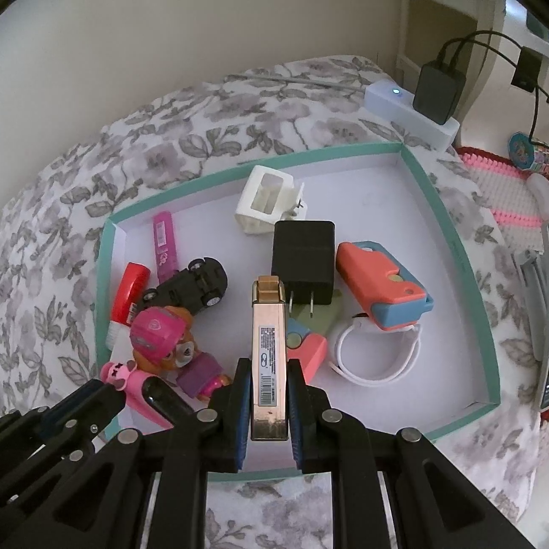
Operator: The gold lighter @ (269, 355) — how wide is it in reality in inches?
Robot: Approximately 0.6 inches.
